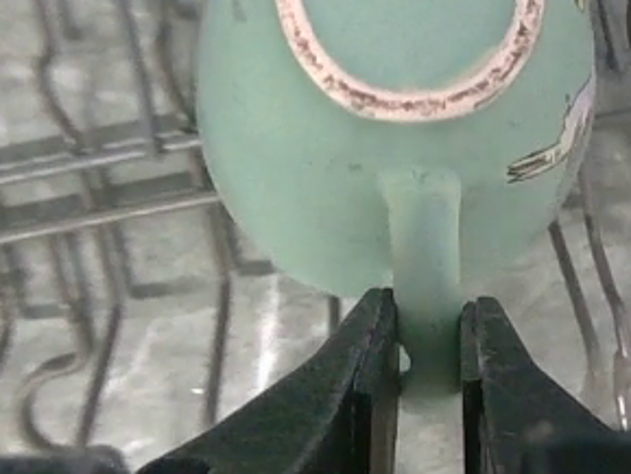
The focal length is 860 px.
Query: Distance from camera: which is greater, the spot at pixel (260,112) or the spot at pixel (81,435)?
Result: The spot at pixel (81,435).
Query: Looking at this photo, what's the depth of the spot at pixel (367,394), in metres?
Result: 0.10 m.
Query: I'd like the distance from the camera to the spot at pixel (177,16). Answer in metres.
Result: 0.23 m.
Query: camera distance: the spot at pixel (394,31) less than the spot at pixel (5,320)? (yes/no)
Result: Yes.
Query: What is the direct line distance between the spot at pixel (81,435) and the spot at pixel (177,16), in metres?
Result: 0.12 m.
Query: Give me the range from the camera to the spot at pixel (236,234). Answer in metres.
Result: 0.23 m.
